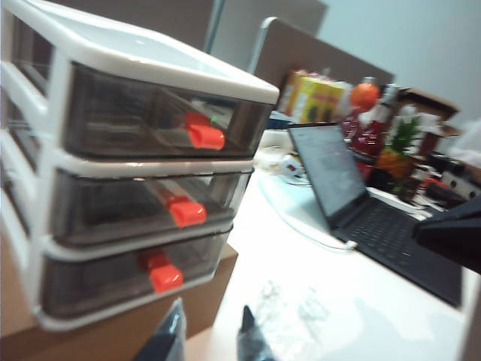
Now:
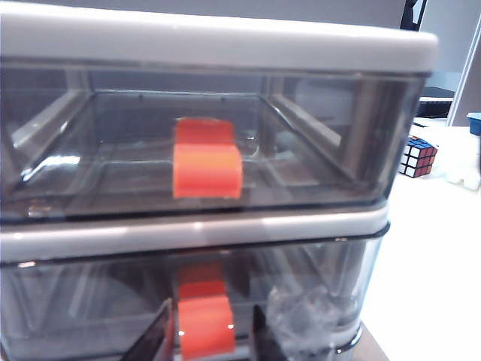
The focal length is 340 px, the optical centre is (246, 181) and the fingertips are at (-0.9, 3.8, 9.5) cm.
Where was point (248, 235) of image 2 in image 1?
[205, 169]
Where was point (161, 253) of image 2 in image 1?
[161, 178]
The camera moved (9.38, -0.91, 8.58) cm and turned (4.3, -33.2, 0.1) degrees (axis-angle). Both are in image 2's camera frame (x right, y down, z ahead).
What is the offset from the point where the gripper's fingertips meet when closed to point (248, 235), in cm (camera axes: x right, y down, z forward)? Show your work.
Same point in image 1: (205, 169)
Lens distortion: small
Without the rotation = (205, 169) rotated by (-4.3, 33.2, -0.1) degrees = (414, 195)
Parallax in x = 414 - 248 = 166 px
Pixels from centre = 414 - 246 = 168 px
Depth = (focal length * move right - pixels from centre * move ahead) / parallax = (340 * 9.38 - 168 * 8.58) / 166 = (3189.2 - 1441.44) / 166 = 1747.76 / 166 = 10.5 cm
Right of the camera = (x - centre x) * depth / focal length = (248 - 246) * 10.5 / 340 = 0.1 cm
Down from the camera = (y - centre y) * depth / focal length = (235 - 181) * 10.5 / 340 = 1.7 cm
From the fingertips = (right, down, depth) - fingertips = (0.1, 1.7, 10.5) - (-0.9, 3.8, 9.5) = (1.0, -2.1, 1.0) cm
Between the fingers? no
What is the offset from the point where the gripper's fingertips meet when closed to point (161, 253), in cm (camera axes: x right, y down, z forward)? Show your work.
Same point in image 1: (161, 178)
Lens distortion: small
Without the rotation = (161, 178) rotated by (-4.3, 33.2, -0.1) degrees = (364, 205)
Parallax in x = 364 - 161 = 203 px
Pixels from centre = 364 - 246 = 118 px
Depth = (focal length * move right - pixels from centre * move ahead) / parallax = (340 * 9.38 - 118 * 8.58) / 203 = (3189.2 - 1012.44) / 203 = 2176.76 / 203 = 10.7 cm
Right of the camera = (x - centre x) * depth / focal length = (161 - 246) * 10.7 / 340 = -2.7 cm
Down from the camera = (y - centre y) * depth / focal length = (253 - 181) * 10.7 / 340 = 2.3 cm
From the fingertips = (right, down, depth) - fingertips = (-2.7, 2.3, 10.7) - (-0.9, 3.8, 9.5) = (-1.8, -1.5, 1.2) cm
Between the fingers? no
